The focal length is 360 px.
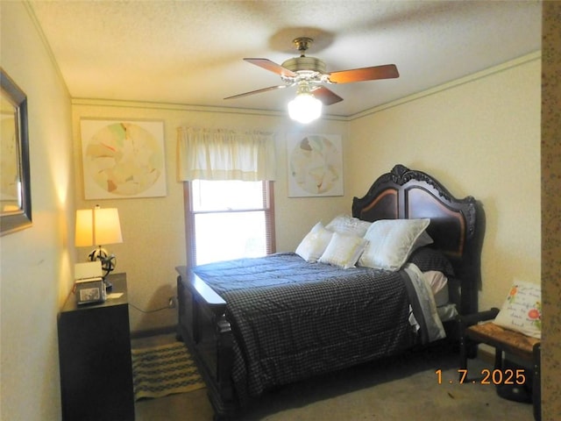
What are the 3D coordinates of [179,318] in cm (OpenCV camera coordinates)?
(-98, 104, 346)

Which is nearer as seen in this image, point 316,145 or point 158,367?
point 158,367

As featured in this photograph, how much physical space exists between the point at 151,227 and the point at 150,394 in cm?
169

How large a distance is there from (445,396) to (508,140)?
1.96m

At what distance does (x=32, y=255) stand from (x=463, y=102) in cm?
331

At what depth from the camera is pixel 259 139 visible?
4.11 m

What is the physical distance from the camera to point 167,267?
383 cm

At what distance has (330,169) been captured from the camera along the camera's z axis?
14.9 ft

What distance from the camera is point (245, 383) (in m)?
2.19

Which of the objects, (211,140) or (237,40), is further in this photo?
(211,140)

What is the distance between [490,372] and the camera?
9.17ft

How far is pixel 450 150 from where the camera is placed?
129 inches

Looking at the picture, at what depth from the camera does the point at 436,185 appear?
3252mm

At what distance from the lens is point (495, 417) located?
2.25 metres

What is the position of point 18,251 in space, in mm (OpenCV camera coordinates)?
(-1013, 158, 1388)

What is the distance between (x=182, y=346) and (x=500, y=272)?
9.33ft

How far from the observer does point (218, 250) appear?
4.06 metres

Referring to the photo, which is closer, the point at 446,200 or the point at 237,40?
the point at 237,40

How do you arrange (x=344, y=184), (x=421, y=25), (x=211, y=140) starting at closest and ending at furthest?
(x=421, y=25) < (x=211, y=140) < (x=344, y=184)

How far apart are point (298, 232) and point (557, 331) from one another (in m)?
3.86

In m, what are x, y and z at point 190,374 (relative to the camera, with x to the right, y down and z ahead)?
(-0.72, 1.31, 2.86)

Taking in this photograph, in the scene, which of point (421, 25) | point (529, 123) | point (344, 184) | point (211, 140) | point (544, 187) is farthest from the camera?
point (344, 184)

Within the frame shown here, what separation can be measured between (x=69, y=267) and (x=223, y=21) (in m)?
2.17
